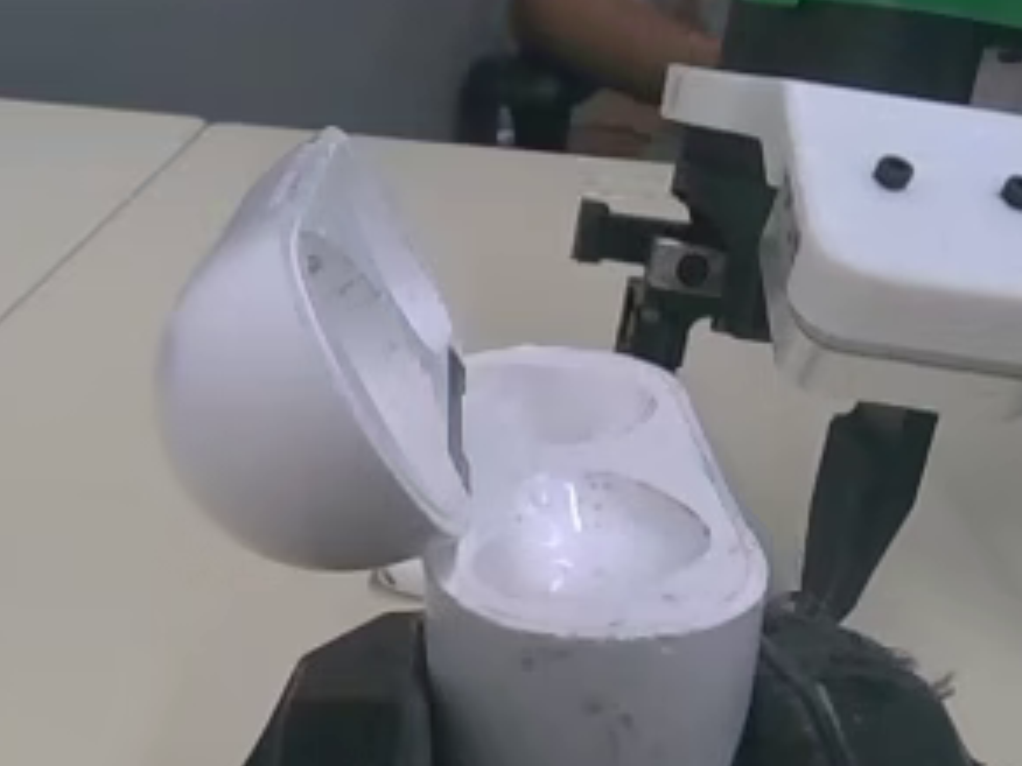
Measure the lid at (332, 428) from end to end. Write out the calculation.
True size ≈ 2.2 cm
Edge pixels: (224, 231), (404, 559)
Size in the image = √((404 - 224)² + (559 - 231)²) = 374 px
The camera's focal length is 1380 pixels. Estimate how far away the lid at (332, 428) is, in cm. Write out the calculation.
Depth = focal length × true size / size in the image = 1380 × 2.2 / 374 = 8.1 cm
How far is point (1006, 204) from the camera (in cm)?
19.6
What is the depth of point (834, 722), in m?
0.075
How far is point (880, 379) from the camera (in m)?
0.202
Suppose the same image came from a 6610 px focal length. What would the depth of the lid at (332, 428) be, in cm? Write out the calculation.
Depth = focal length × true size / size in the image = 6610 × 2.2 / 374 = 38.9 cm
